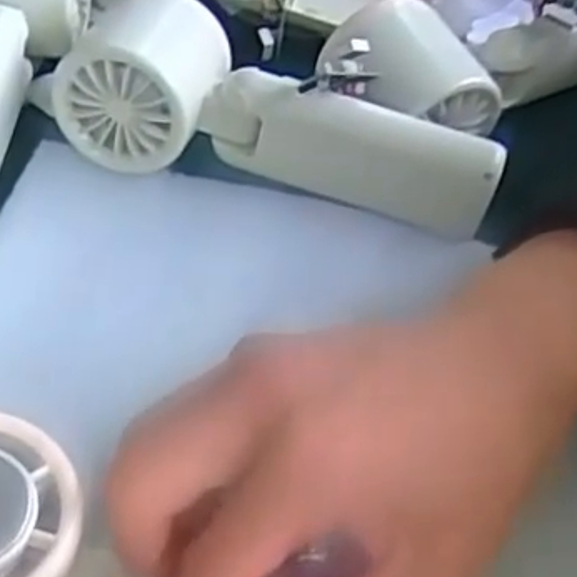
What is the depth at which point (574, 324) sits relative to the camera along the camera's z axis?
0.942 ft

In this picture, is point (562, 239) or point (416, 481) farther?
point (562, 239)

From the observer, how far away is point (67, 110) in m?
0.37

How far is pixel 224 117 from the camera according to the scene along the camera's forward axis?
1.227 feet

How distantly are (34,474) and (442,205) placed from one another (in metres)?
0.18

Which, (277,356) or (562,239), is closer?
(277,356)

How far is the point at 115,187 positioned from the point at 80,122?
28 mm

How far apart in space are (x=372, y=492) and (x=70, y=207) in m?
0.19

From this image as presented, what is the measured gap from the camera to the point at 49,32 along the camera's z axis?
408 millimetres

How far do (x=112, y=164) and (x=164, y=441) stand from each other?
0.16m

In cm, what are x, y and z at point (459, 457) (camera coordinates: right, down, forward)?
(4.3, 4.2, 26.0)

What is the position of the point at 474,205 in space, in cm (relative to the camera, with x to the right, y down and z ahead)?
(6.8, -3.1, 37.1)

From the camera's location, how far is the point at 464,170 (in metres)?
0.37

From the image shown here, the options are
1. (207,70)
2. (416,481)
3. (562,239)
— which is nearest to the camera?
(416,481)

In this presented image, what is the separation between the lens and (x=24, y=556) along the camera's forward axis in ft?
0.81

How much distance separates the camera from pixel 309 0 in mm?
446

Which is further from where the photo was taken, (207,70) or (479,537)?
(207,70)

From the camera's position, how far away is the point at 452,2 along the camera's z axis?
0.47 metres

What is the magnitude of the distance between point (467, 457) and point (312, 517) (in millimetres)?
46

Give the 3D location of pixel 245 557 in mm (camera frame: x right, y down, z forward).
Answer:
(-10, 63, 242)

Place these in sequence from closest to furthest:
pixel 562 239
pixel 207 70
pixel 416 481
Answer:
pixel 416 481
pixel 562 239
pixel 207 70

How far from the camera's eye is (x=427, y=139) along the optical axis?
36.7 centimetres

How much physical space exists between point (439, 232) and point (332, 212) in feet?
0.13
